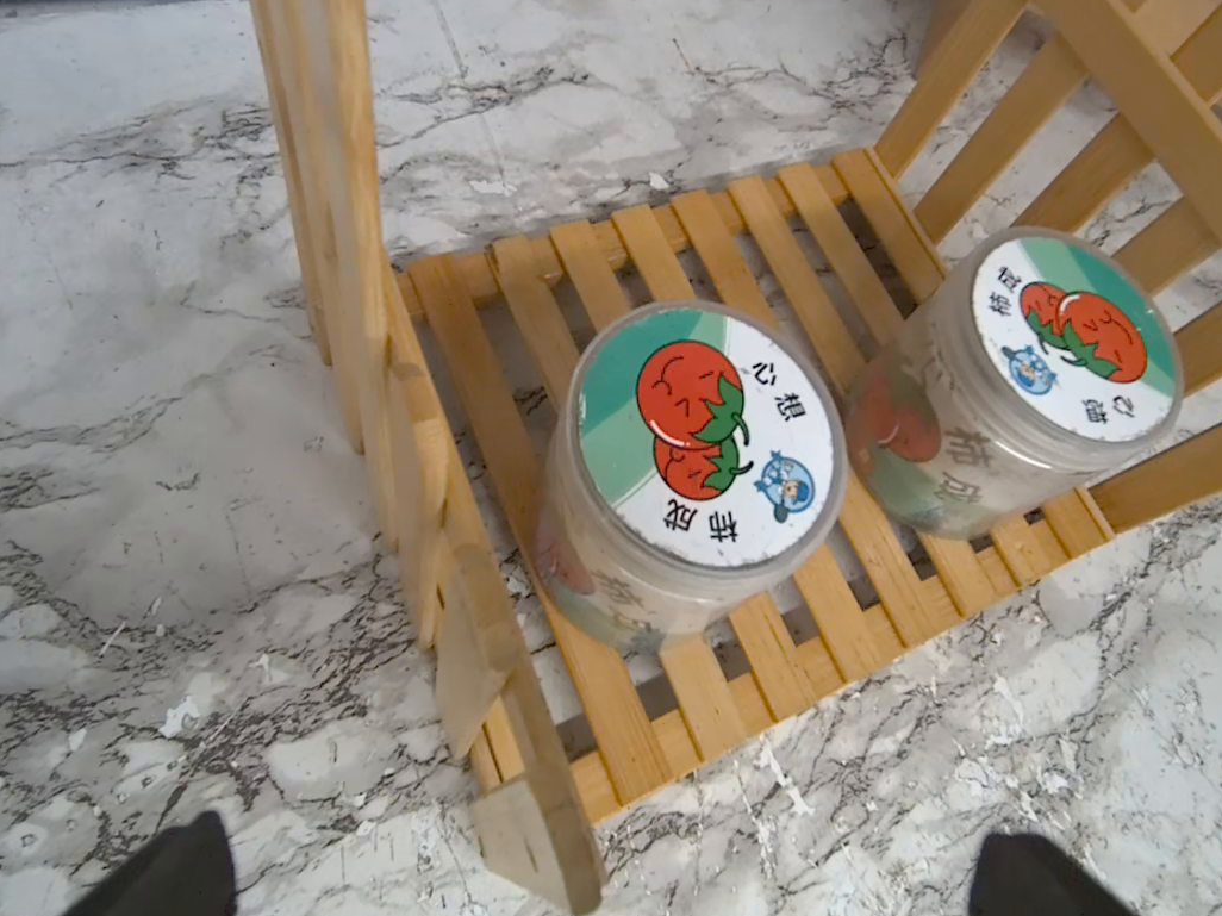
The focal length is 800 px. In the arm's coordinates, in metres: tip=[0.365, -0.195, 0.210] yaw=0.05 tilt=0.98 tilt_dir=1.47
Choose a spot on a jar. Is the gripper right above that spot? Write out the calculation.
Jar: pixel (1021, 387)
Going straight down, the gripper lands at: (560, 870)
Error right in the picture ≈ 0.154 m
Error up in the picture ≈ 0.126 m
Picture right, in the arm's axes = (cos(yaw), sin(yaw)) = (cos(0.05), sin(0.05)) = (0.999, 0.050)
Picture up, in the arm's axes = (-sin(yaw), cos(yaw)) = (-0.050, 0.999)
Move = error right × picture right + error up × picture up = 0.154 × (0.999, 0.050) + 0.126 × (-0.050, 0.999) = (0.148, 0.134) m
New position = tip + move = (0.365, -0.195) + (0.148, 0.134) = (0.513, -0.061) m
Length of the move = √(0.148² + 0.134²) = 0.200 m
Lined up (within 0.02 m)? 0.200 ≥ 0.02, so no
